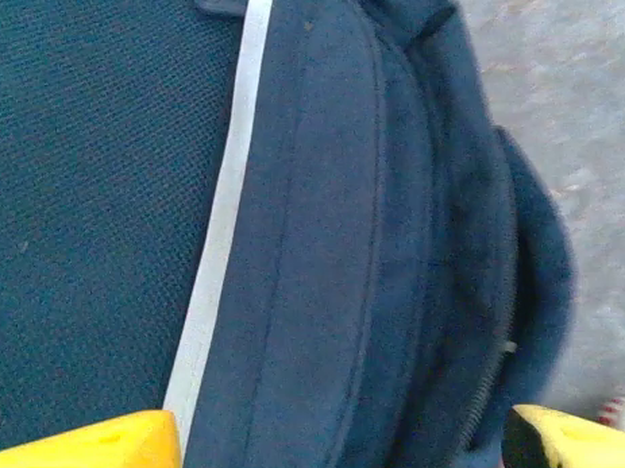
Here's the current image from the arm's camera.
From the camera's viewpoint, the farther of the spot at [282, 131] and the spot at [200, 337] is the spot at [282, 131].
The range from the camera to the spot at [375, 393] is 18.1 cm.
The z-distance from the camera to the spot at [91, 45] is 19.1 cm.
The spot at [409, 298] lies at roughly 19.8 cm from the camera.
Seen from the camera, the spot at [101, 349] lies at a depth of 15.7 cm.
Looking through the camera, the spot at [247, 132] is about 18.8 cm away.
